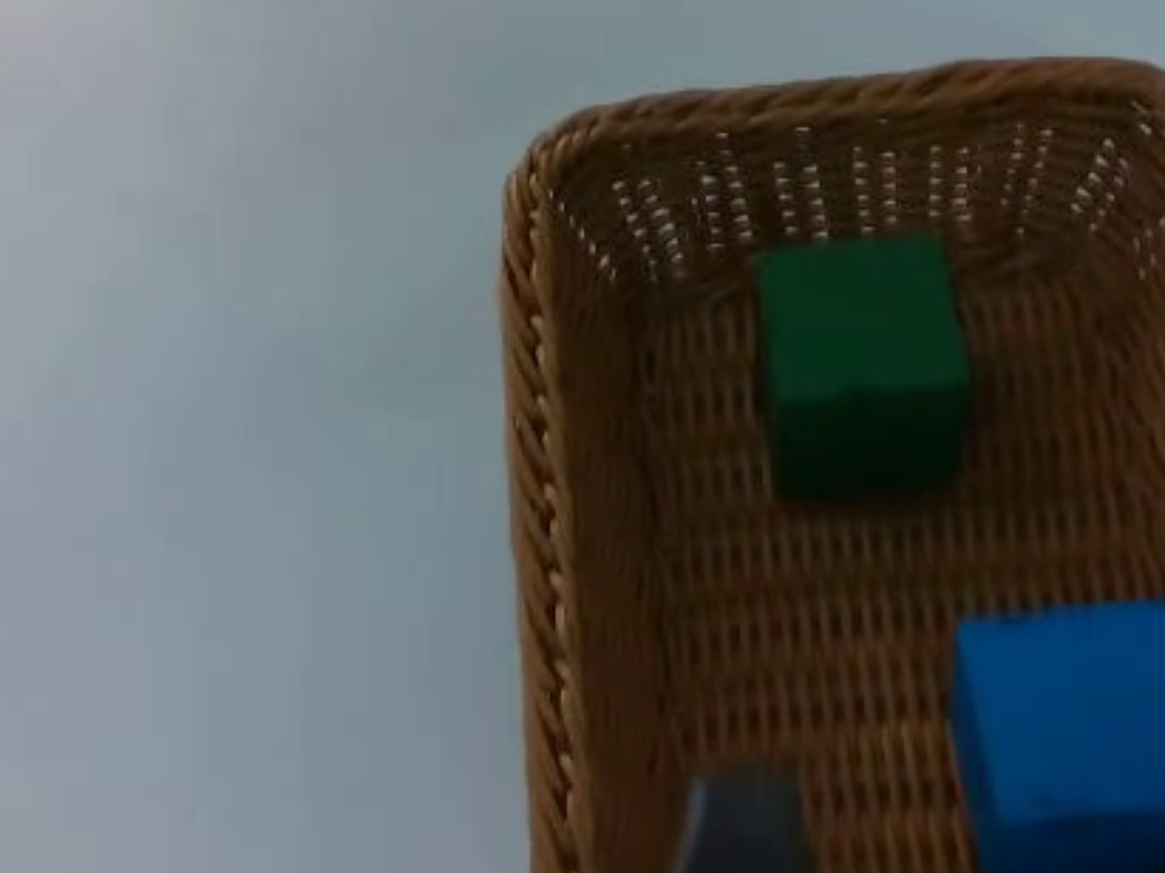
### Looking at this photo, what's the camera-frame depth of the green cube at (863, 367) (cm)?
I'd say 42.9 centimetres.

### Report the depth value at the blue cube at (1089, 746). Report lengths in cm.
Roughly 37.0 centimetres from the viewpoint.

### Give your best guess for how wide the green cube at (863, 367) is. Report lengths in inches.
Best guess: 2.0 inches.

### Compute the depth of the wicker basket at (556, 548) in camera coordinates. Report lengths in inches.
Around 15.9 inches.

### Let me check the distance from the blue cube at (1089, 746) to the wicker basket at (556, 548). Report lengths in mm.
Straight line: 127 millimetres.

